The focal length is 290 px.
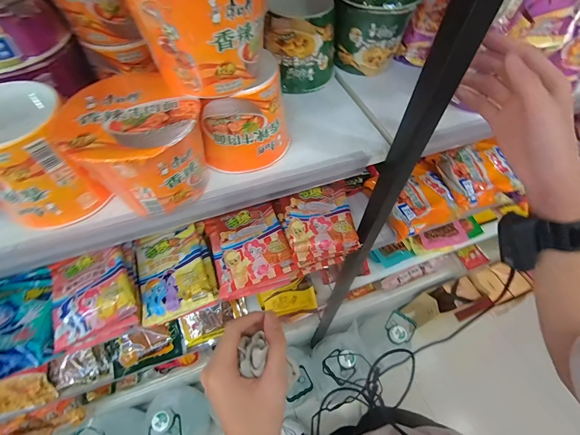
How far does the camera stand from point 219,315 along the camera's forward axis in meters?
0.81

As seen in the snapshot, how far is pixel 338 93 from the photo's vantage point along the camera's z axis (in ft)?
1.57

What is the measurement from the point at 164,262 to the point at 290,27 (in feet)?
1.42

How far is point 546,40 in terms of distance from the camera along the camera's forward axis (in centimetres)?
35.1

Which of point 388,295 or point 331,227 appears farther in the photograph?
point 388,295

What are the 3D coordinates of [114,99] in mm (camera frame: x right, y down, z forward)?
(-175, -118, 291)

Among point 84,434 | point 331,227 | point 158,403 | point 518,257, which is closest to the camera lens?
point 518,257

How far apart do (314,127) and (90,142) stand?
0.956 ft

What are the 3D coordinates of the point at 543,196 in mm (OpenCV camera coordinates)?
(279, -23, 320)

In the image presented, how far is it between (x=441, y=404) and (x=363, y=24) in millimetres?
2561

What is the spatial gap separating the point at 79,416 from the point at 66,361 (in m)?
0.33

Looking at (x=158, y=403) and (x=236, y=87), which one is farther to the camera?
(x=158, y=403)

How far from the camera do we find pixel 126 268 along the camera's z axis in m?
0.49

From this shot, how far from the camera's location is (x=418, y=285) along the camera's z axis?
3.963 ft

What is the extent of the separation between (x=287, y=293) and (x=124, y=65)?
661mm

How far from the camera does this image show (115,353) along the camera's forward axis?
2.532 ft

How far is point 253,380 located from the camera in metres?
0.27

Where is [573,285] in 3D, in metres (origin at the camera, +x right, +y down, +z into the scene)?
(0.338, 0.080, 0.347)

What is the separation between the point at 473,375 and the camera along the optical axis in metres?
2.05

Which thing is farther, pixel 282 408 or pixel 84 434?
pixel 84 434

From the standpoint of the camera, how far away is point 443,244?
3.210 ft

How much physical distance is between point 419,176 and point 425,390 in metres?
2.18

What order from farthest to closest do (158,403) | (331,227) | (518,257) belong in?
1. (158,403)
2. (331,227)
3. (518,257)
